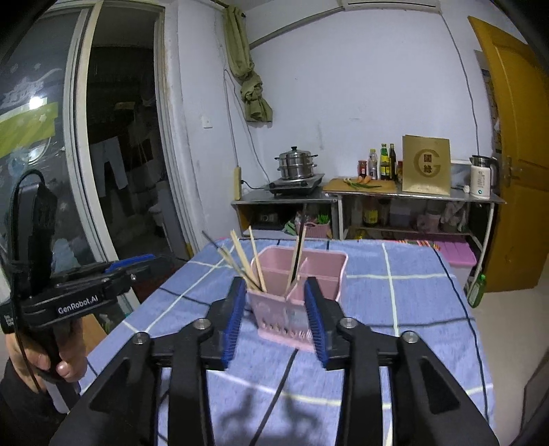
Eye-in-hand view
Operator: Check: point <270, 300> nearer than 0.4 feet to camera? True or false?
Robot: false
Operator: From this vantage point, how far off is point <164, 137> in feet? Reply in plain English.
Robot: Estimated at 3.8 feet.
Operator: Point <342, 117> vs point <139, 229>: is the first one farther from the camera? True or false?
Robot: false
Operator: Measure how far point <164, 137> and point <139, 229> are from each other. Answer in feet. Reply in plain English.
Robot: Somewhere around 8.4 feet.
Operator: Could you check if point <228, 312> is closer to the camera than 0.7 feet? True or false?
Robot: true
Operator: What's the camera depth reading for point <111, 222> in feet? Reply in plain English.
Robot: 8.6 feet from the camera.
